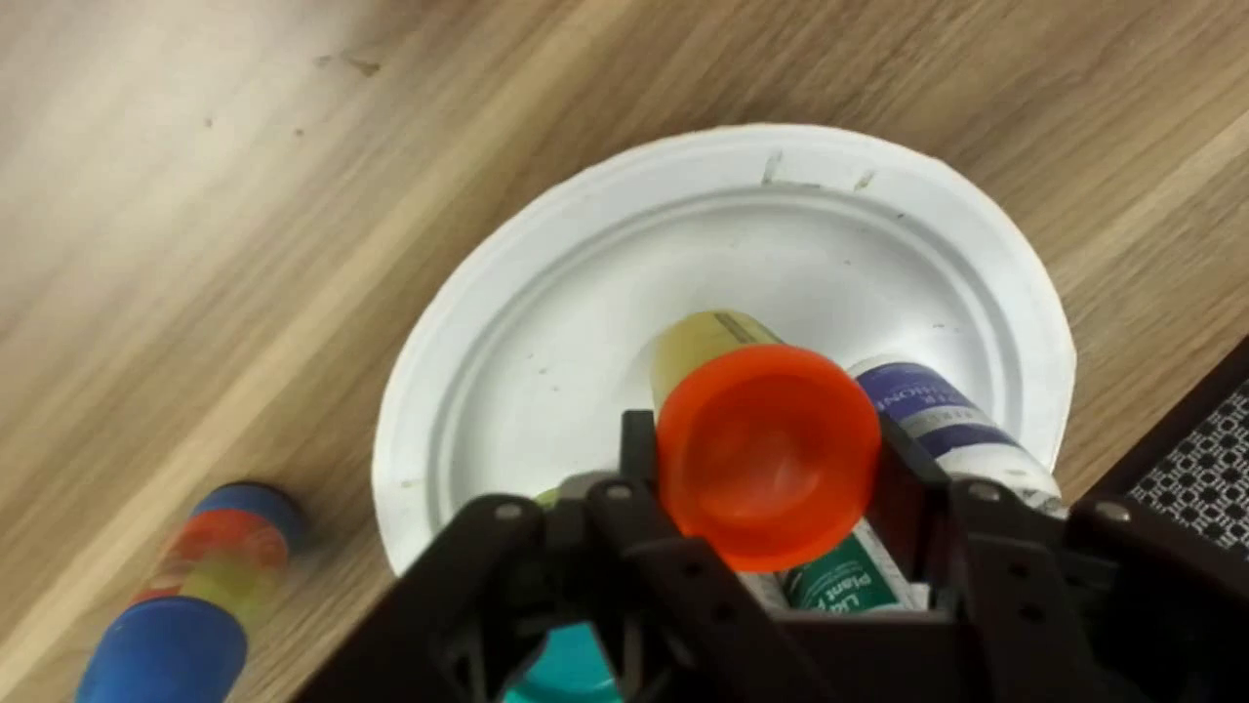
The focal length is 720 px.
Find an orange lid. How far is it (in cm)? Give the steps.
Position in the image: (769, 426)
Endpoints: (767, 345), (771, 570)
Size in the image = √((771 − 767)² + (570 − 345)²) = 225 px
Physical size ≈ 4.9 cm
Distance = focal length × physical size / size in the image = 720 × 4.9 / 225 = 15.7 cm
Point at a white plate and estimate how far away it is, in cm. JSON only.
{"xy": [804, 226], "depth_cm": 20.3}
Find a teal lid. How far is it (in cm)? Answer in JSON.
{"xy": [570, 675], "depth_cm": 26.2}
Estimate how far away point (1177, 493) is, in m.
0.244
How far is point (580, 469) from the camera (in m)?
0.238
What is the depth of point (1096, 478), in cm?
27.0
